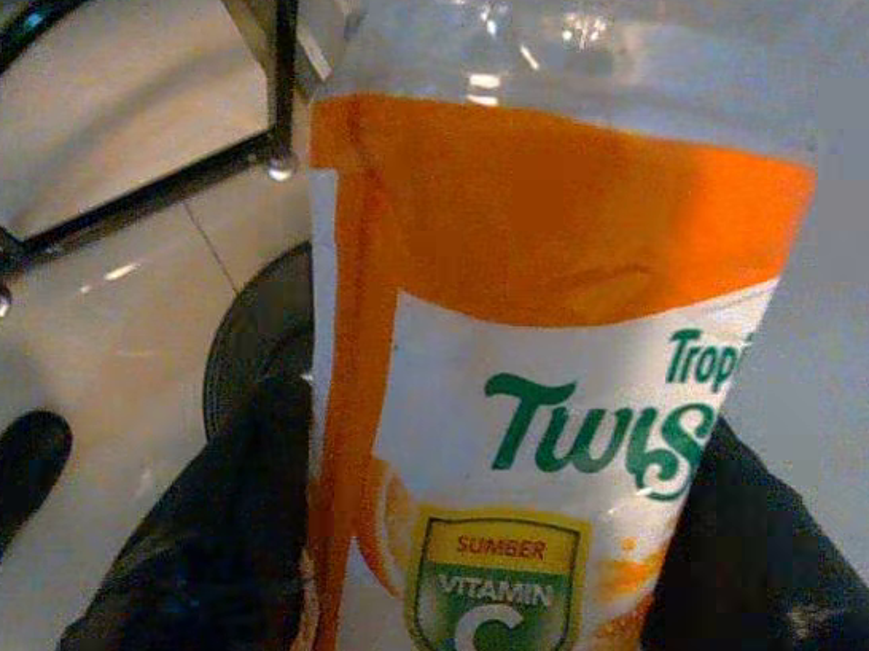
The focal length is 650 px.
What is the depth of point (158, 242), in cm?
71.0
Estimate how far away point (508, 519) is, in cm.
6.0
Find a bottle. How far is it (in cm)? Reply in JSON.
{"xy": [497, 540], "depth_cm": 6.1}
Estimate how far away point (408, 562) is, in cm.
6.3
